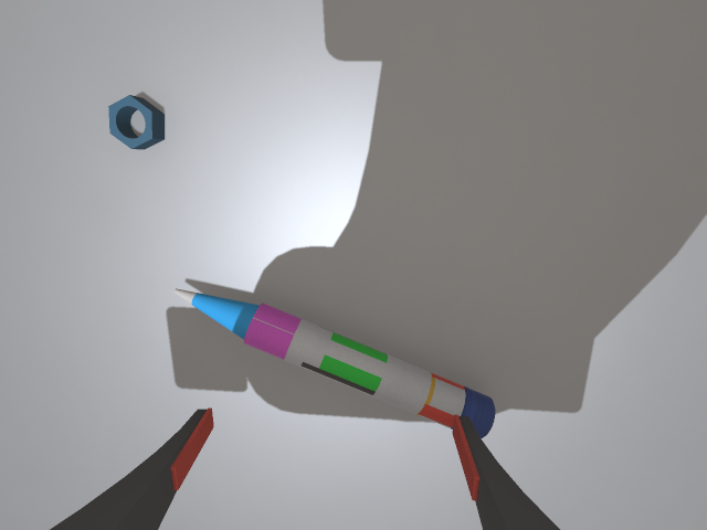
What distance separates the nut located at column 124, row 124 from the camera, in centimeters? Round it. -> 12 centimeters, roughly.
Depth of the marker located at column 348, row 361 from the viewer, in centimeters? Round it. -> Close to 12 centimeters.
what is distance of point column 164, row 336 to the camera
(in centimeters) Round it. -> That's 14 centimeters.
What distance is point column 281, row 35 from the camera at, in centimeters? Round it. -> 11 centimeters from the camera.
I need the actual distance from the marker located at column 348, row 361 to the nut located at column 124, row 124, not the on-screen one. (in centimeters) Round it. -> I get 10 centimeters.
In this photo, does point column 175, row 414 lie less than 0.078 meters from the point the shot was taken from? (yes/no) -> No.
